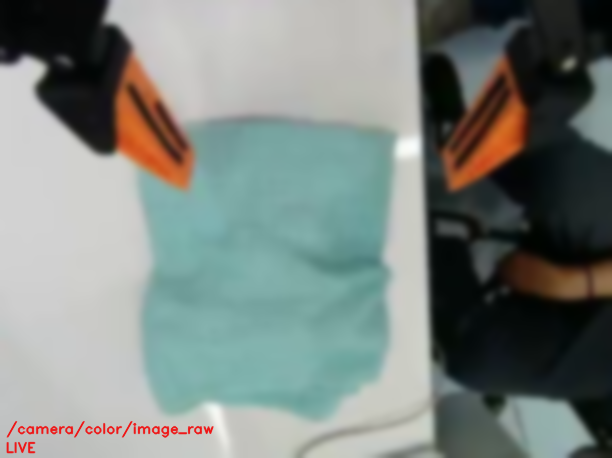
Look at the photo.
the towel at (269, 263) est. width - 163 millimetres
